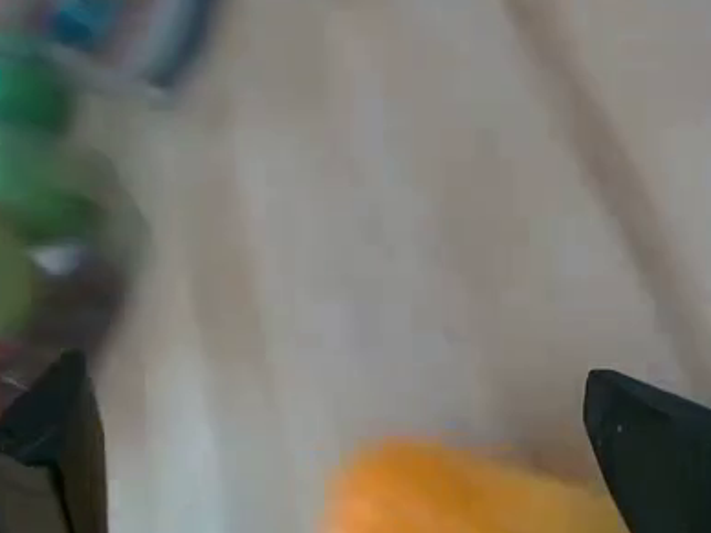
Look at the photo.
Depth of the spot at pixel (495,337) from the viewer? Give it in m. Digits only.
0.166
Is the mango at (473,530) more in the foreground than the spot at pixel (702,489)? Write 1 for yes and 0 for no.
0
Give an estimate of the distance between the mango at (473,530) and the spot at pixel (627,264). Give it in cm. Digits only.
7.5
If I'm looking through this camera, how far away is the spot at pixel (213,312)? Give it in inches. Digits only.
10.3
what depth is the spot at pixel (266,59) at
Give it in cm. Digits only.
26.7
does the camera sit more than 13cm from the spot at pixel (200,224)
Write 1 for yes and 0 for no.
1
